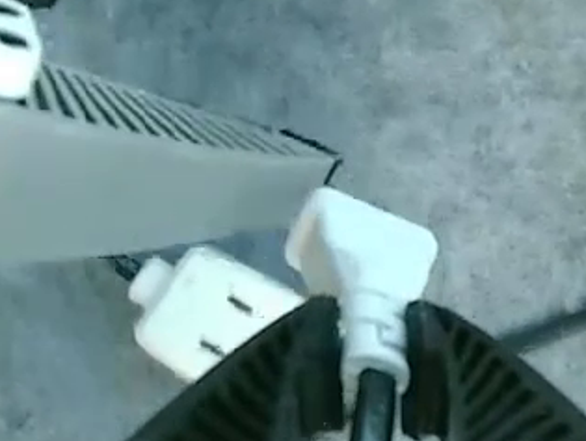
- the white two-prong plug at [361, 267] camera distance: 13.6 cm
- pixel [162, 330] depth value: 20.8 cm
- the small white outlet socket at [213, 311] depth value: 20.8 cm
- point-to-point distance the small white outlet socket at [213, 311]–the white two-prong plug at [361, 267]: 7.9 cm
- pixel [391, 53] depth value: 23.5 cm
